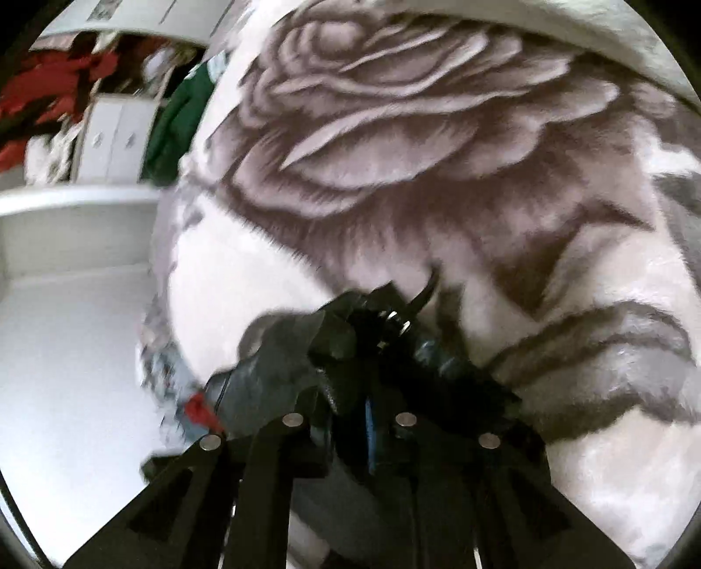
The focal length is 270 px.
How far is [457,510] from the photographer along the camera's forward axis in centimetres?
4.4

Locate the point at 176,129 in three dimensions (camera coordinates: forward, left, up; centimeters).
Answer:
(50.1, 45.7, 44.8)

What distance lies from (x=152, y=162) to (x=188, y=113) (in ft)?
0.562

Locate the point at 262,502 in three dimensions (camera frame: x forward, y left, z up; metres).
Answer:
(0.048, 0.020, -0.047)

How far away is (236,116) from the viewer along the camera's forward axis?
37.0cm

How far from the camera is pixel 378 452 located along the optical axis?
0.069m

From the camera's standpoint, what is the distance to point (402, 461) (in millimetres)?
67

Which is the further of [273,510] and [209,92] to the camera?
[209,92]

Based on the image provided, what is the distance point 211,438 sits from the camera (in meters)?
0.070

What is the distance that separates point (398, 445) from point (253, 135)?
42.8 cm

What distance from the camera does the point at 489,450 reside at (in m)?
0.061

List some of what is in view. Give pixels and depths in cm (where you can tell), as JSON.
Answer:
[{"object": "jacket", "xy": [333, 346]}, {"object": "green garment", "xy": [180, 118], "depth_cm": 49.1}, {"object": "blanket", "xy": [394, 153]}]

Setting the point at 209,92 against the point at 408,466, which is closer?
the point at 408,466

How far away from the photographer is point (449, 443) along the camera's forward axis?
6.7cm

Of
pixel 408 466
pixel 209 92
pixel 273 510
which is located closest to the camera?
pixel 273 510

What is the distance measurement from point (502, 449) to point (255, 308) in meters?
0.341

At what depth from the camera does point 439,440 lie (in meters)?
0.068

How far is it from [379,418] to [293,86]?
0.390 m
